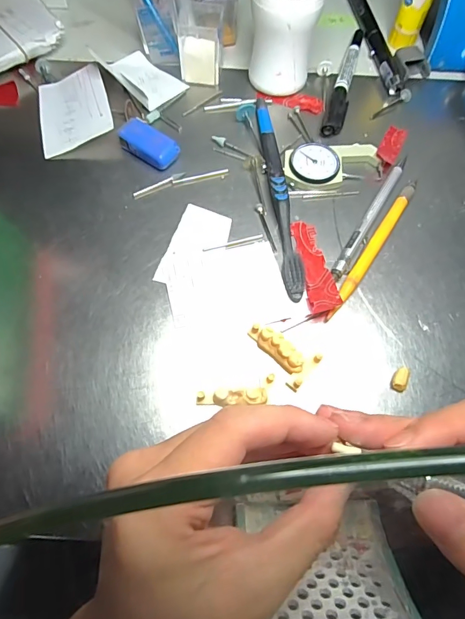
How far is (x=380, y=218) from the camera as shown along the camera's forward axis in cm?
28.6

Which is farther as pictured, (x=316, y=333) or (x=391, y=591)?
(x=316, y=333)

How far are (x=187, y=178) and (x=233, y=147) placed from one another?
0.045 meters

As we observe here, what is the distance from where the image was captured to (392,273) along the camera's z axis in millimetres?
277

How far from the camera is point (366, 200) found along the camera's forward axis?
0.971ft

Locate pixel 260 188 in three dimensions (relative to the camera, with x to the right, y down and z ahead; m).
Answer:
(0.021, -0.091, 0.300)

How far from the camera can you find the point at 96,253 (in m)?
0.277

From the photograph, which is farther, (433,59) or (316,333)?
(433,59)

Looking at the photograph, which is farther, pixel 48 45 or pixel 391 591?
pixel 48 45

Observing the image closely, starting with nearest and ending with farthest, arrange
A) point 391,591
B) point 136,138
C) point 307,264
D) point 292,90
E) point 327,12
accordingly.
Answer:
point 391,591
point 307,264
point 136,138
point 292,90
point 327,12

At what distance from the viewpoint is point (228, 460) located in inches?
5.61

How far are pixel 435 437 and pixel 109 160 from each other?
0.930 ft

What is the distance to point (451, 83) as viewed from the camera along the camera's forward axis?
0.369 meters

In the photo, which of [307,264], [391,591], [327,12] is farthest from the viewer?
[327,12]

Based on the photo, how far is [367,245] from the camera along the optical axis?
0.916 ft

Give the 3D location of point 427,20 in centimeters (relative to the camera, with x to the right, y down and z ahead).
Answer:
(17.1, -25.4, 35.0)

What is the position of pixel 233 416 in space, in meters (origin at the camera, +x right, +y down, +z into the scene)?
(0.000, 0.039, 0.148)

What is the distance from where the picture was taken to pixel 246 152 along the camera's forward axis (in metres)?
0.318

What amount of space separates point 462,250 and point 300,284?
123mm

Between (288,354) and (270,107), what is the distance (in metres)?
0.215

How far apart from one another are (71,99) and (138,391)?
0.243m

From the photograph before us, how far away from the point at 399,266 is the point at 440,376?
0.258 feet

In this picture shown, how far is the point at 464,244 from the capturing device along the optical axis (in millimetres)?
288
